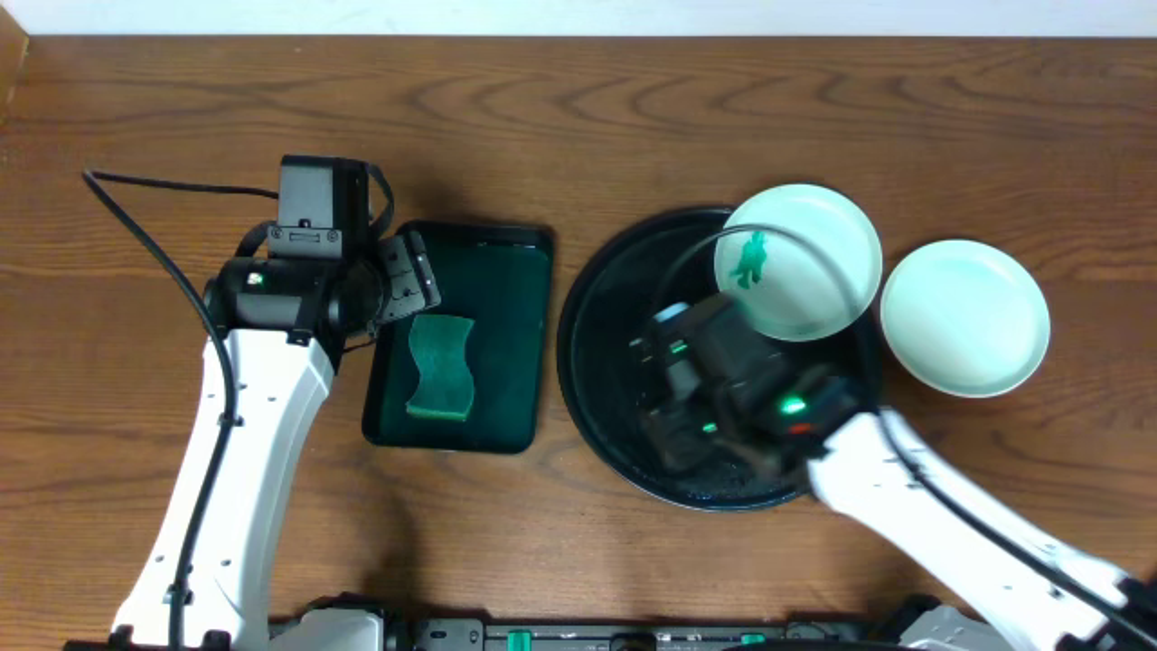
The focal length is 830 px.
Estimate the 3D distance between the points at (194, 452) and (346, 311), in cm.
12.7
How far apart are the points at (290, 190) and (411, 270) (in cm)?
14.7
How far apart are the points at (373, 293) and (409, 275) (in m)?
0.06
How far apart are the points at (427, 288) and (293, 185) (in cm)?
17.5
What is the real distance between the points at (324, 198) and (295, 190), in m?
0.02
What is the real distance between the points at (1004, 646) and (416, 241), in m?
0.54
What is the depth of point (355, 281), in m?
0.55
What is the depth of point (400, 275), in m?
0.68
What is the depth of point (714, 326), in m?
0.60
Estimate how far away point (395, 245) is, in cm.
68.0
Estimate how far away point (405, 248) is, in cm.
68.0
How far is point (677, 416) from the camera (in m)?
0.72
